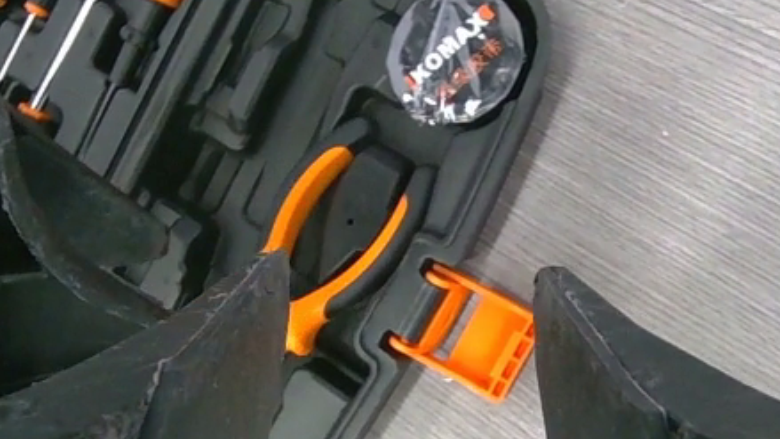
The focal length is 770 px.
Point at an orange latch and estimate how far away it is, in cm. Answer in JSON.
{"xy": [469, 331], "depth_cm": 29.5}
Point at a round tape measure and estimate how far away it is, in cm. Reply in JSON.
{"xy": [461, 55], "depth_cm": 28.7}
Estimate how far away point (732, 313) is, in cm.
27.6
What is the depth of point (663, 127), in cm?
29.0
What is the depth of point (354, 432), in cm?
28.3
